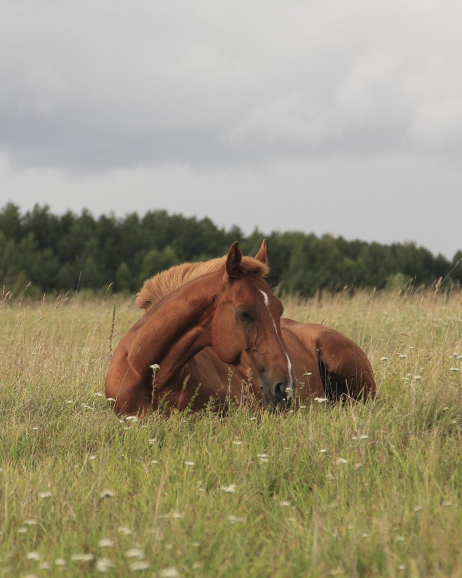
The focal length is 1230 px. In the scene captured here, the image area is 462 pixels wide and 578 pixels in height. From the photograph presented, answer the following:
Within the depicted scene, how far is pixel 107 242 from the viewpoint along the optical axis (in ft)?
240

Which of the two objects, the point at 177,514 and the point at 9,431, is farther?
the point at 9,431

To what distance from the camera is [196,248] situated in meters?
78.0

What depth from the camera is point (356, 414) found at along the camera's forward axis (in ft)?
32.1

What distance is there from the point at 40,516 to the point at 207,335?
11.2 feet

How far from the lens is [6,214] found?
6997 centimetres

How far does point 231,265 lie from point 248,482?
7.47ft

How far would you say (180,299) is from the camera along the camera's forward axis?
9665 mm

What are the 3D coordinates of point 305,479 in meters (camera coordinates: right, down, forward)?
(0.46, 1.16, 7.53)

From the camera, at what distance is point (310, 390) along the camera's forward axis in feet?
39.1

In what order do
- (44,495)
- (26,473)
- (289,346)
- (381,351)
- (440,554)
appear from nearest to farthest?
(440,554)
(44,495)
(26,473)
(289,346)
(381,351)

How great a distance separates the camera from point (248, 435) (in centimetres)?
896

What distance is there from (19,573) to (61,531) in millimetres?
785

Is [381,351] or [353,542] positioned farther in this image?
[381,351]

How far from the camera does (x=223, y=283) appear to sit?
930 cm

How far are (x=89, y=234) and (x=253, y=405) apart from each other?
63110mm

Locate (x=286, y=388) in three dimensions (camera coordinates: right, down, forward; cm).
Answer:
(40, 70, 874)

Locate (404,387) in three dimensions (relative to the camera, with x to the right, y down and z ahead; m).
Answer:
(1.52, 0.86, 10.79)

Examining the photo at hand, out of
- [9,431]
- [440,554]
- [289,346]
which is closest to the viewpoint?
[440,554]

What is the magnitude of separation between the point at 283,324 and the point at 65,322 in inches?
369

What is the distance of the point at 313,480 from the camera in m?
7.51

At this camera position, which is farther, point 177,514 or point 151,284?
point 151,284

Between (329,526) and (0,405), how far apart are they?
584 centimetres
